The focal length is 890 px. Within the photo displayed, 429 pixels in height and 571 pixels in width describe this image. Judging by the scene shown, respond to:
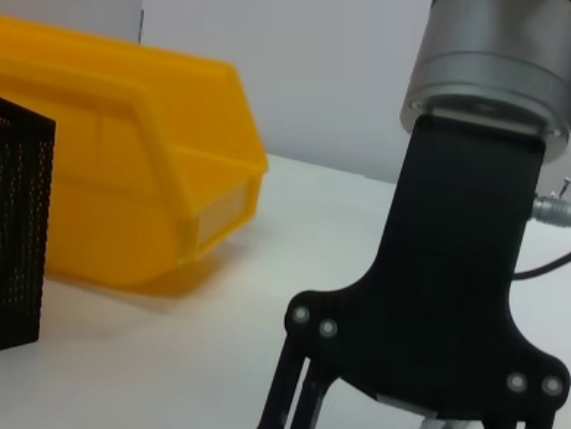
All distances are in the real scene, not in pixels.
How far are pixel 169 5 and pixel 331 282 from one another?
0.439 metres

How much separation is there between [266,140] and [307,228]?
0.259 m

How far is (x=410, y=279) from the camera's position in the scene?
27.5 centimetres

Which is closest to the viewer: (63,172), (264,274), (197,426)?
(197,426)

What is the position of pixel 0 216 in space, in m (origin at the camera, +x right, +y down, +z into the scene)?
(-0.125, 0.001, 0.384)

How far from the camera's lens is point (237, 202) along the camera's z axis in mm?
550

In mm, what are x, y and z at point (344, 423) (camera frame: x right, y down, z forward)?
(26, 95, 405)

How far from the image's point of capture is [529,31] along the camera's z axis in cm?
27.5

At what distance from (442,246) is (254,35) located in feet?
2.125

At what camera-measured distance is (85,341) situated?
433 millimetres

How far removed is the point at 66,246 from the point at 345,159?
1.479ft

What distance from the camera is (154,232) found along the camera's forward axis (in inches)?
18.75

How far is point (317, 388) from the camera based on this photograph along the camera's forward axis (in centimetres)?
28.2

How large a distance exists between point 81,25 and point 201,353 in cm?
44.6

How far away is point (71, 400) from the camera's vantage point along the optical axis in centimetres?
37.8

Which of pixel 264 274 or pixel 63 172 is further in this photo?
pixel 264 274

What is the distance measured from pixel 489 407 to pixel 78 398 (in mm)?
188

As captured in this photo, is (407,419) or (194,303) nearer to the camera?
(407,419)

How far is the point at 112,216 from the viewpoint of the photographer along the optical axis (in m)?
0.481

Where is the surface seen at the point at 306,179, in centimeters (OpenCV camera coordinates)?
(1.8, -3.1, 81.4)

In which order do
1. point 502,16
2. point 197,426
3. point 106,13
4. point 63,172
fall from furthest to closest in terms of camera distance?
point 106,13, point 63,172, point 197,426, point 502,16

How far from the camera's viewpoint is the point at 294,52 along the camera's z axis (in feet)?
2.905
